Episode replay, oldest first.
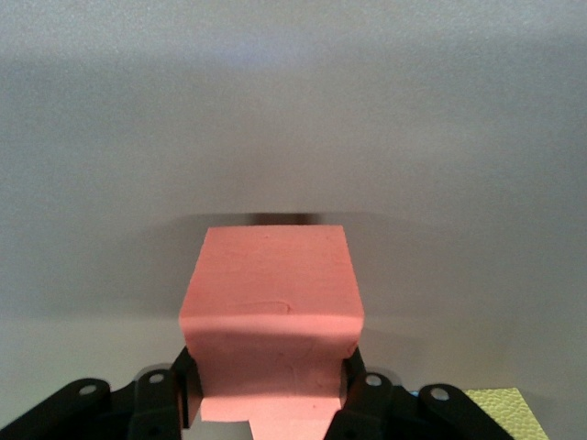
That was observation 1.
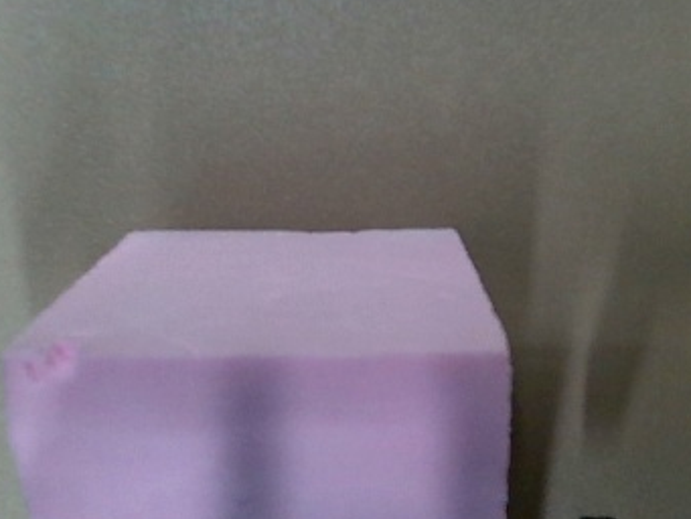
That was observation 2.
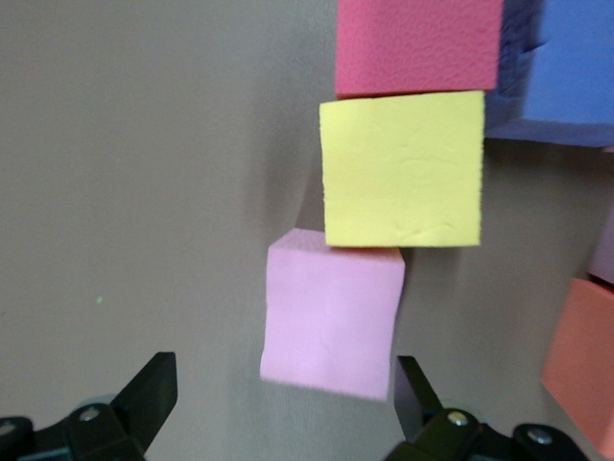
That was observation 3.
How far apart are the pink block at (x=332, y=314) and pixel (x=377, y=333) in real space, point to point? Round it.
2 centimeters
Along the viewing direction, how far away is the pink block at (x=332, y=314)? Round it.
16 centimeters
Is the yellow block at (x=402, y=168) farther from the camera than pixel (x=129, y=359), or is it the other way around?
pixel (x=129, y=359)
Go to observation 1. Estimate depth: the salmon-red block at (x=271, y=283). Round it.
13 centimeters
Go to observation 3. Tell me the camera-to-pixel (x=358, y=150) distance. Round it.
15 centimeters
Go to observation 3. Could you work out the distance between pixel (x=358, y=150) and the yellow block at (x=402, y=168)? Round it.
2 centimeters
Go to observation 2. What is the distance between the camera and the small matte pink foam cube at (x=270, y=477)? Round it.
10 centimeters
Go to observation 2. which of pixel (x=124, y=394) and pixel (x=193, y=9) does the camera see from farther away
pixel (x=193, y=9)
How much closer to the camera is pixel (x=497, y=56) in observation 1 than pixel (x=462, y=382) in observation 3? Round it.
7 centimeters
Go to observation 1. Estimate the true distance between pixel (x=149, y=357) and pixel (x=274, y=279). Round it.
16 centimeters
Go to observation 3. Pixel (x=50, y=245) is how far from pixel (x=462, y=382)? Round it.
28 centimeters
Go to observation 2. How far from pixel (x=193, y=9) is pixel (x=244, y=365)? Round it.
8 centimeters
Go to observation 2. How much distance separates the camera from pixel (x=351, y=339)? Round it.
10 centimeters
